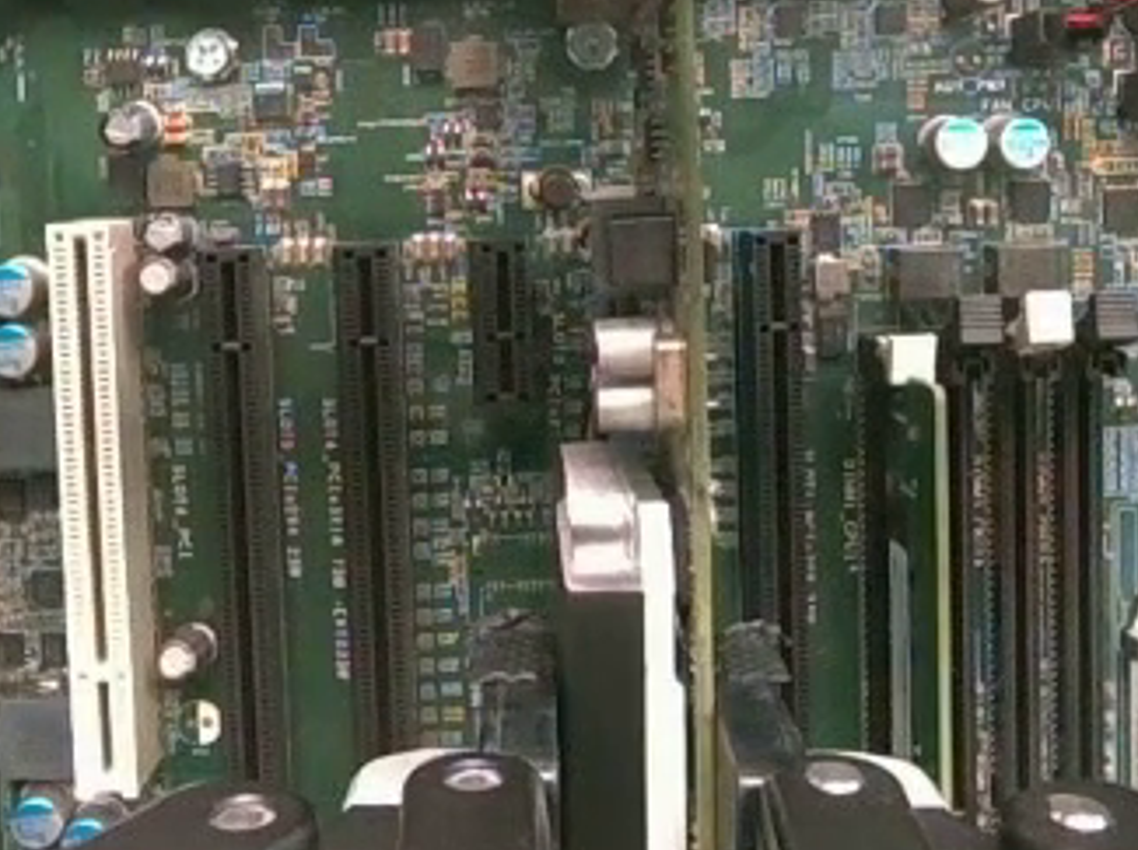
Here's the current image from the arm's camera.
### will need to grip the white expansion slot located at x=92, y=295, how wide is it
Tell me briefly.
Maybe 0.013 m.

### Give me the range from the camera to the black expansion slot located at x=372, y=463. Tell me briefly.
I'd estimate 0.214 m.

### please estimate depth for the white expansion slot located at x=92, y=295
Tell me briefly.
Its depth is about 0.201 m.

